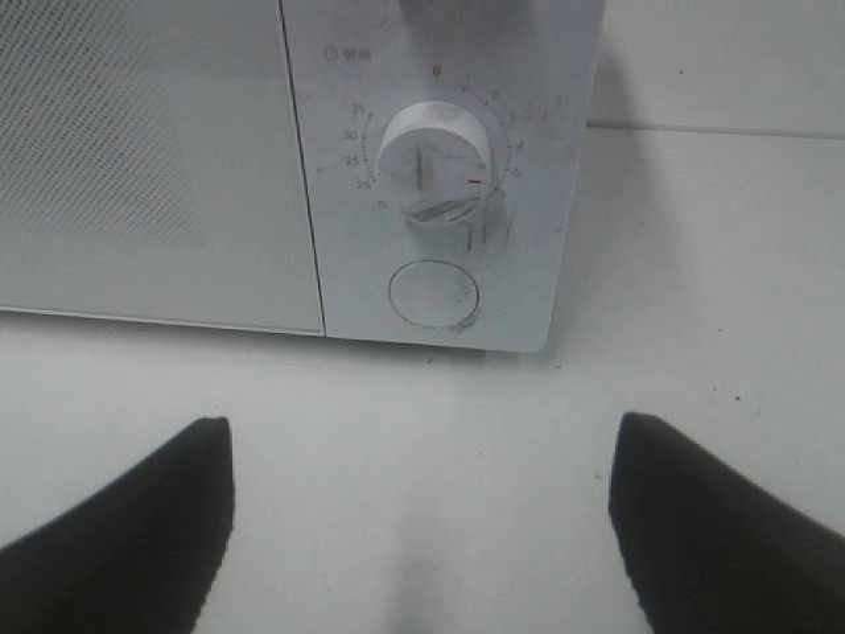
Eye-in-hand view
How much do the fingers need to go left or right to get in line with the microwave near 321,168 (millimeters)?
Approximately 32 mm left.

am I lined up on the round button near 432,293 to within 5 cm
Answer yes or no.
yes

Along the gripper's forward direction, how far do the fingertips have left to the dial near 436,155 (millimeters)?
Around 102 mm to go.

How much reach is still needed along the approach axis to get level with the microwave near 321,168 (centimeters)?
Close to 12.9 cm.

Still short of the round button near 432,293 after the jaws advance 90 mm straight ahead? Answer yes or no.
yes

